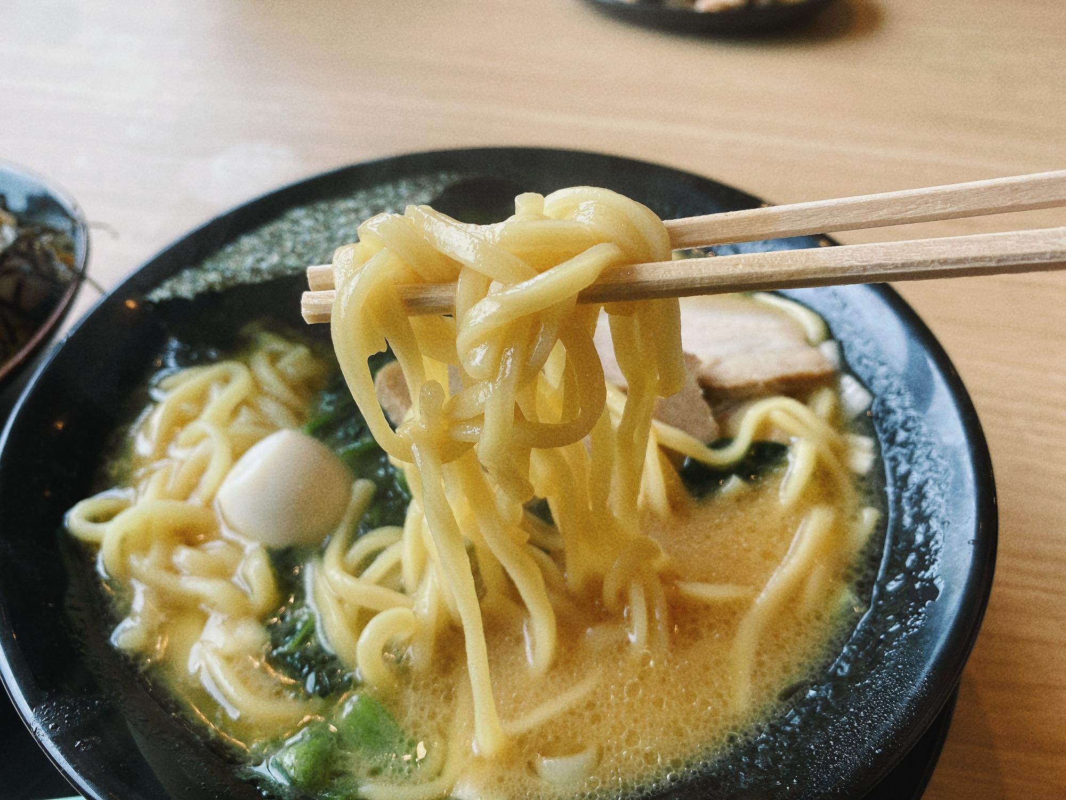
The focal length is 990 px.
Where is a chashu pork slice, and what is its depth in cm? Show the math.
Pixel: (748, 348)
Edges: (681, 323), (829, 377)
Apparent span = √((829 - 681)² + (377 - 323)²) = 158 px
Physical span ≈ 4.2 cm
Depth = focal length · physical span / apparent span = 990 · 4.2 / 158 = 26.3 cm
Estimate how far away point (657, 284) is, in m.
0.173
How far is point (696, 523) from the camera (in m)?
0.240
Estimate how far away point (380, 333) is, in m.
0.182
